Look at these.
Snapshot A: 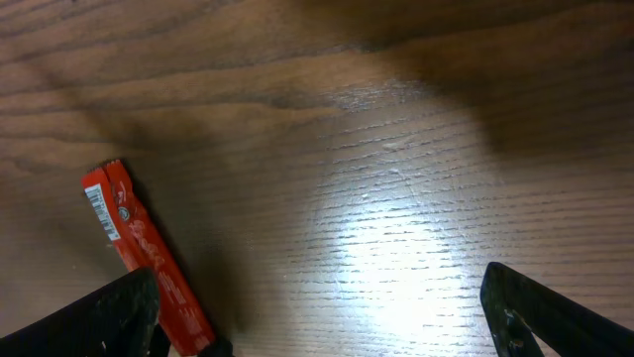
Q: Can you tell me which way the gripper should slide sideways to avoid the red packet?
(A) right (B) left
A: A
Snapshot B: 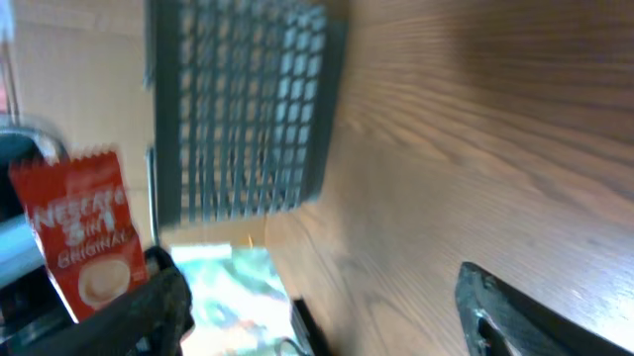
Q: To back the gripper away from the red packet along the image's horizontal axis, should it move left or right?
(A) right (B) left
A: A
